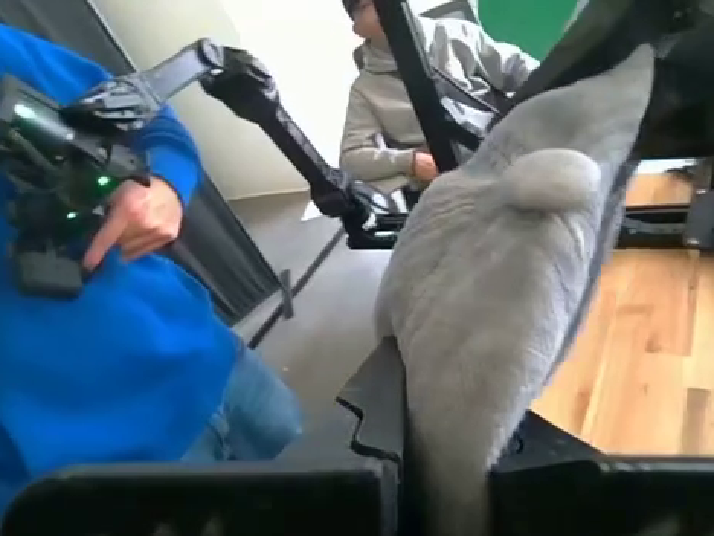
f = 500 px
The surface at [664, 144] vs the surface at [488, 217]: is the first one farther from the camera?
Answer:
Yep.
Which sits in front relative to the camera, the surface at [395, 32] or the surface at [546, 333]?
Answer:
The surface at [546, 333].
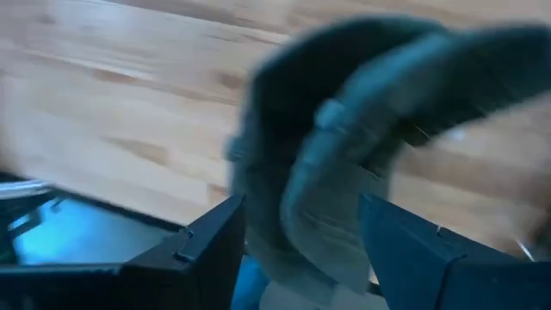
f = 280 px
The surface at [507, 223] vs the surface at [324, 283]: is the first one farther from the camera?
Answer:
Yep.
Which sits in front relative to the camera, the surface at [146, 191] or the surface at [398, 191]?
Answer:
The surface at [398, 191].
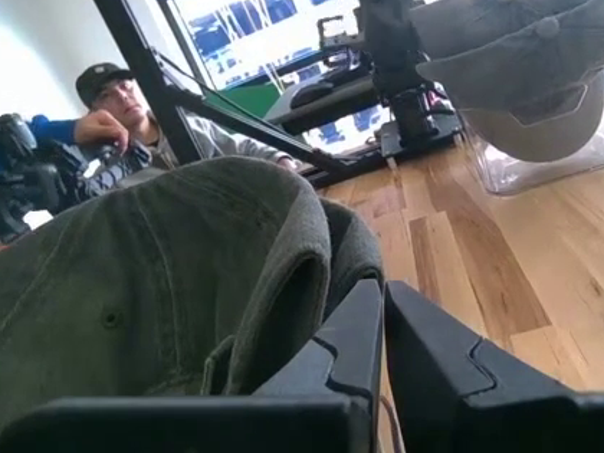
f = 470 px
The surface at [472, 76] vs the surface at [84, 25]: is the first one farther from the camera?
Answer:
Nope.
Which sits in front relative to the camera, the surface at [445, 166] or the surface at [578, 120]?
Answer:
The surface at [578, 120].
